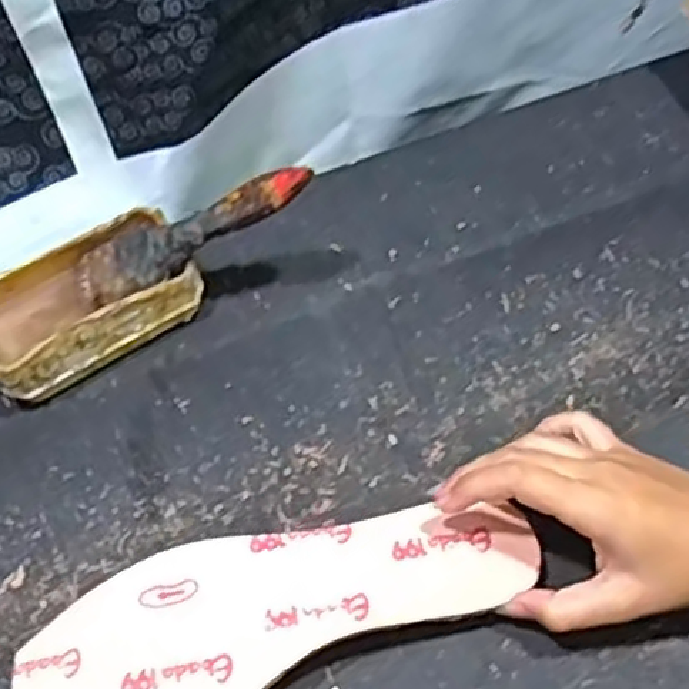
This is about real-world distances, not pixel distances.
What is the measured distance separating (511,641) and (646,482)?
0.330 feet

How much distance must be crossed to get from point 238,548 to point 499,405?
0.186m

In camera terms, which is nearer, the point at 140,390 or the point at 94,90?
the point at 140,390

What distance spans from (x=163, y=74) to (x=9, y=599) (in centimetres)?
35.8

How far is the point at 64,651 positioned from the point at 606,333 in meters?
0.352

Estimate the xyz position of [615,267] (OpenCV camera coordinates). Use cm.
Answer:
(16.7, -4.7, 57.3)

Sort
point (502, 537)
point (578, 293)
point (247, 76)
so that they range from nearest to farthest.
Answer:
point (502, 537)
point (578, 293)
point (247, 76)

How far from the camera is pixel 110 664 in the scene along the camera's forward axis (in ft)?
1.290

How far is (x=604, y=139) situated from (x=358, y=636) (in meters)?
0.361

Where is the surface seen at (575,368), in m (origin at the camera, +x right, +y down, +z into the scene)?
(0.136, 0.014, 0.544)

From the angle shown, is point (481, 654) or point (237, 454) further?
point (237, 454)

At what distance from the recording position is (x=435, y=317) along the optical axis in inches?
21.63

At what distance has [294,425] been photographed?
52.6 cm

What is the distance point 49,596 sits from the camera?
1.572ft

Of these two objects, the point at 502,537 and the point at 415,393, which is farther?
the point at 415,393

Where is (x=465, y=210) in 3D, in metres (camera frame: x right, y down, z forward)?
(0.075, -0.083, 0.574)

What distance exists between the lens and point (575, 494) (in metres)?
0.394

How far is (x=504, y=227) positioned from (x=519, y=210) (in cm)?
1.7

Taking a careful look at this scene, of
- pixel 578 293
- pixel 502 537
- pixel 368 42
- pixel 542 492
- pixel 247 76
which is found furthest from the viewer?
pixel 368 42

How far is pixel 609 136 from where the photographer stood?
0.603 m

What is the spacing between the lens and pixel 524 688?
42.2cm

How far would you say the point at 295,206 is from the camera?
1.907 feet

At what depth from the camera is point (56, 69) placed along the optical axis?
60.2 cm
